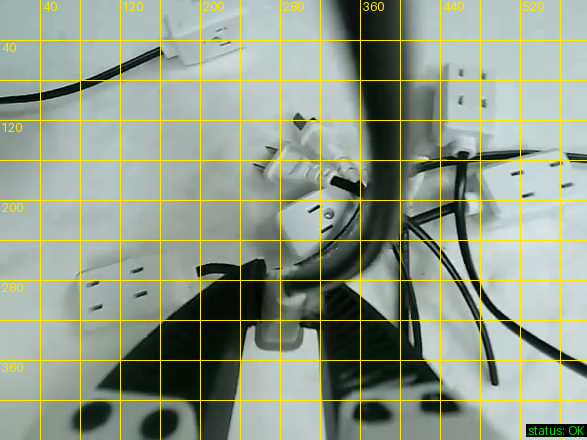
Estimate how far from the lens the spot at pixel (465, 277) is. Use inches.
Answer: 8
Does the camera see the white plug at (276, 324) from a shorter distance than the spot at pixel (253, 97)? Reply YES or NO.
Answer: YES
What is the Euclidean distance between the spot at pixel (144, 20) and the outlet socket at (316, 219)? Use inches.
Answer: 8
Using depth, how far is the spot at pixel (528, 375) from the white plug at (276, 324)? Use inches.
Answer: 6
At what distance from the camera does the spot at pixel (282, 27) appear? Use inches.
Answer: 11
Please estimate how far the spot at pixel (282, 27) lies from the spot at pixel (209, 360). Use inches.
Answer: 10
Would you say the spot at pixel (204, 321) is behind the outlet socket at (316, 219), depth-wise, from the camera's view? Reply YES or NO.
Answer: NO
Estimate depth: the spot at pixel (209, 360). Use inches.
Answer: 4
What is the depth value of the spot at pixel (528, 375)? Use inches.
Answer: 8
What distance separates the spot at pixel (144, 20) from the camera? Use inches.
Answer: 12
